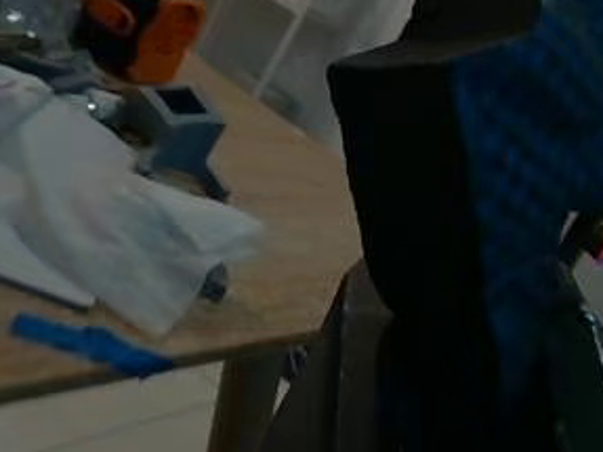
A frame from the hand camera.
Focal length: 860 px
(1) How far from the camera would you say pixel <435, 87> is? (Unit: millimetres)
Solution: 65 mm
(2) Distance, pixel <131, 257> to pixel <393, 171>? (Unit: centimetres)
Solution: 35.7 cm
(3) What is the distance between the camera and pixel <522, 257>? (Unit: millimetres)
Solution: 71 mm
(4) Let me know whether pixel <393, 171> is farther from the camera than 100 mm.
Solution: Nope
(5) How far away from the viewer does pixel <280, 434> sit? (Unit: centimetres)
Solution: 7.5 cm
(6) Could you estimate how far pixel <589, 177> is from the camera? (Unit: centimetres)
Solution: 7.5 cm
